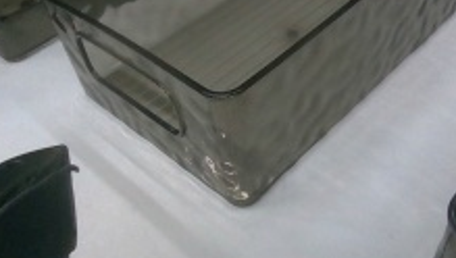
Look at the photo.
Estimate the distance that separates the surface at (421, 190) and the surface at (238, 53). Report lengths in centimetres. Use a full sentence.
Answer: Taking depth into account, the surface at (421, 190) and the surface at (238, 53) are 15.1 cm apart.
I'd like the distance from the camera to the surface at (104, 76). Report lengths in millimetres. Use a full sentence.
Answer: In this image, the depth of the surface at (104, 76) is roughly 268 mm.
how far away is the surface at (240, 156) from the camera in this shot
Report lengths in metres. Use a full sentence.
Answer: In this image, the depth of the surface at (240, 156) is roughly 0.198 m.
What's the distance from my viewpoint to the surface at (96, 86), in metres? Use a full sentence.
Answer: The estimated depth of the surface at (96, 86) from the camera is 0.267 m.
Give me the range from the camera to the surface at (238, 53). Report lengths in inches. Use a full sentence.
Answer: The distance from the camera to the surface at (238, 53) is 12.2 in.
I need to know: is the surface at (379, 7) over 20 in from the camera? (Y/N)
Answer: N.
